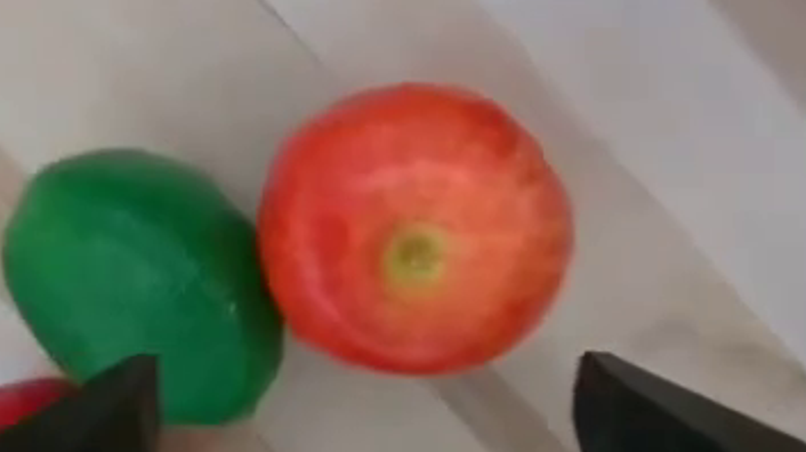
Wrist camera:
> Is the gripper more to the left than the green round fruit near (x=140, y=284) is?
Nope
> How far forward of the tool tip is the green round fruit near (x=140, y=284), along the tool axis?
0.070 m
